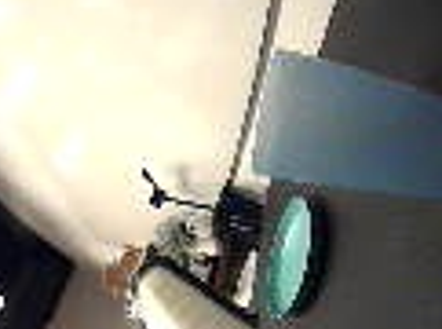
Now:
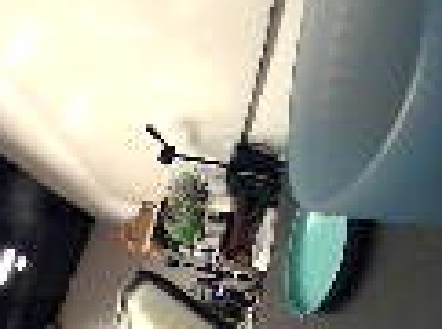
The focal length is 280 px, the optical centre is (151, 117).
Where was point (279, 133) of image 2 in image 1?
[262, 180]
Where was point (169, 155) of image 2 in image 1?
[159, 199]
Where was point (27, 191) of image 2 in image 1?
[11, 230]
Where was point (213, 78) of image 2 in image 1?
[203, 126]
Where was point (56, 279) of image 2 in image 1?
[32, 323]
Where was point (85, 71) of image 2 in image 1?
[87, 114]
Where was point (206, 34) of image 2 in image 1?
[198, 88]
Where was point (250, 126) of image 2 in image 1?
[235, 173]
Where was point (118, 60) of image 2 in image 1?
[119, 106]
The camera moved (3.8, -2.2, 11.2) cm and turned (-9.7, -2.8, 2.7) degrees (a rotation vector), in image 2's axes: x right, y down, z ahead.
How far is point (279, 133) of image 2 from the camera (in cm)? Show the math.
Same point in image 1: (262, 180)
Lens distortion: too large to triangulate
Depth ≈ 110.1 cm
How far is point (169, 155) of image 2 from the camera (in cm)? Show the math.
Same point in image 1: (159, 199)
Lens distortion: small
Corrected for the turn = (159, 199) rotated by (9.7, 2.8, -2.7) degrees = (175, 149)
Disparity in x = 175 - 169 = 6 px, too small to triangulate
Depth ≈ 132.2 cm
